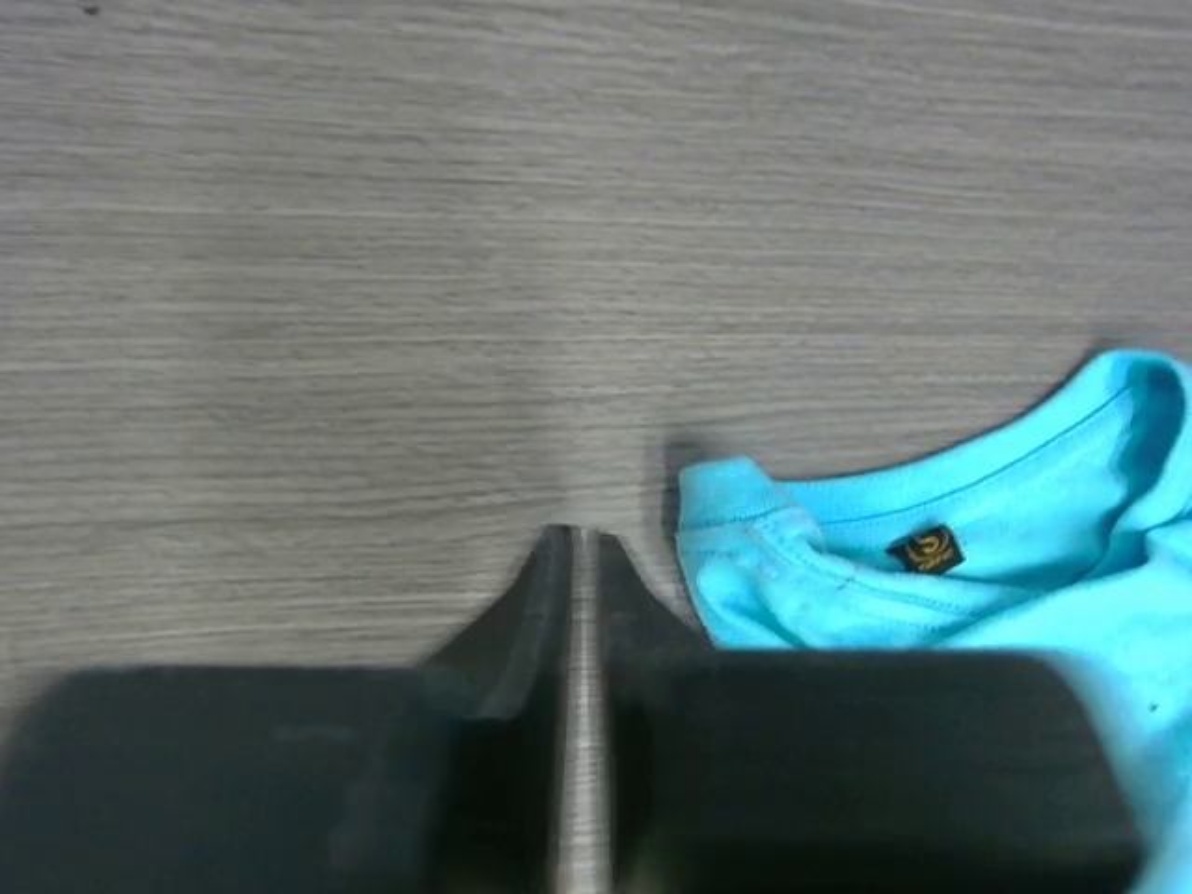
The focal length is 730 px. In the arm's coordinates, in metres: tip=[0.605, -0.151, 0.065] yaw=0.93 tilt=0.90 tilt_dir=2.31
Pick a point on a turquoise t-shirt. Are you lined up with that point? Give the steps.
Turquoise t-shirt: at (1040, 535)
Going straight down, the gripper lands at: (546, 522)
Offset right in the picture: about 0.149 m
Offset up in the picture: about -0.007 m
Picture right, in the arm's axes = (cos(yaw), sin(yaw)) = (cos(0.93), sin(0.93)) = (0.598, 0.802)
Picture up, in the arm's axes = (-sin(yaw), cos(yaw)) = (-0.802, 0.598)
Move = offset right * picture right + offset up * picture up = 0.149 * (0.598, 0.802) + (-0.007) * (-0.802, 0.598) = (0.095, 0.115) m
Goal = tip + move = (0.605, -0.151) + (0.095, 0.115) = (0.700, -0.036) m
Distance to move = sqrt(0.095^2 + 0.115^2) = 0.149 m
Lined up (within 0.02 m)? 0.149 >= 0.02, so no
